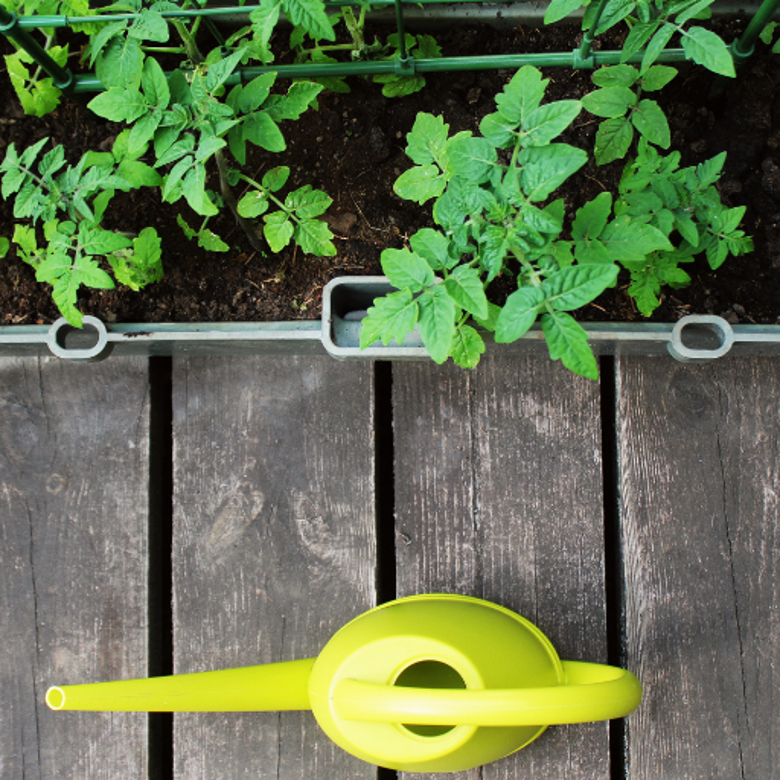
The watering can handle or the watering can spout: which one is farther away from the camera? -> The watering can spout.
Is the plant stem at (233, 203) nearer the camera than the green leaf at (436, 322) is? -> No.
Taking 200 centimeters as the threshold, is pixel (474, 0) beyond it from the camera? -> No.
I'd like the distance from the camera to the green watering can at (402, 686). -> 62.4 centimeters.
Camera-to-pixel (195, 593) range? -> 74.4 centimeters.
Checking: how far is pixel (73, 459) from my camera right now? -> 75.5 centimeters.
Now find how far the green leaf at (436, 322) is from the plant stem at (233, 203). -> 20.4 centimeters.
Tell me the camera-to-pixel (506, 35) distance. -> 74.1 centimeters.
